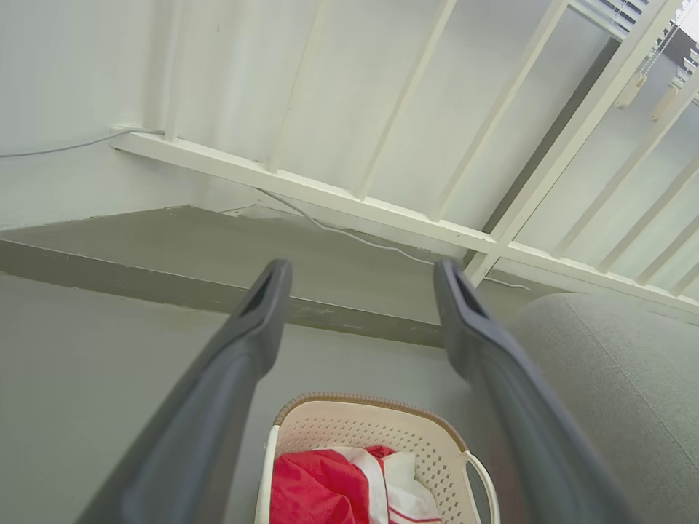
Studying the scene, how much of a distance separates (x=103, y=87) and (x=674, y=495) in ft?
3.074

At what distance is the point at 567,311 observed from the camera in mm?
603

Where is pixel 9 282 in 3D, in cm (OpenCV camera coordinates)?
(-57.5, 3.4, 57.9)

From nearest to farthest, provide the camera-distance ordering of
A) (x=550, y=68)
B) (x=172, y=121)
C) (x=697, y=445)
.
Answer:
(x=697, y=445) < (x=172, y=121) < (x=550, y=68)

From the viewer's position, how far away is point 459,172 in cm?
76.6

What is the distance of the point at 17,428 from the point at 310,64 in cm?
66.9

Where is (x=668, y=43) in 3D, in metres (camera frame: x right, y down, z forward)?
(0.721, -0.494, 0.748)

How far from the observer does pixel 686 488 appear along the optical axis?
38.0 cm

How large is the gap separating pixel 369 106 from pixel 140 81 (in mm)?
523

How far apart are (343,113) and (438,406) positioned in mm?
721

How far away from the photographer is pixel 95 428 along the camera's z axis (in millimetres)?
473

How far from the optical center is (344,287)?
0.811 metres

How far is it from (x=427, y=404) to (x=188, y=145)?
0.684 m

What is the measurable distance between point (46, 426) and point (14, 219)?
34.4cm

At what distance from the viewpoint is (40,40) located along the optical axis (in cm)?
43.8

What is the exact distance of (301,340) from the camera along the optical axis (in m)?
0.727

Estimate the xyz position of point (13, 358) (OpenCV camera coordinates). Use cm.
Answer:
(-48.4, 14.0, 49.5)

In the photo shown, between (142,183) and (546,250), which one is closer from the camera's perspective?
(142,183)

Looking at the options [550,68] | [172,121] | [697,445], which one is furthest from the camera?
[550,68]

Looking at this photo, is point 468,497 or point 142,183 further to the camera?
point 142,183

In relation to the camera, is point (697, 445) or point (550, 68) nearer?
point (697, 445)

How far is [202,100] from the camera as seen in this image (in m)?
0.684

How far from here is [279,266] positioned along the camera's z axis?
0.097 m
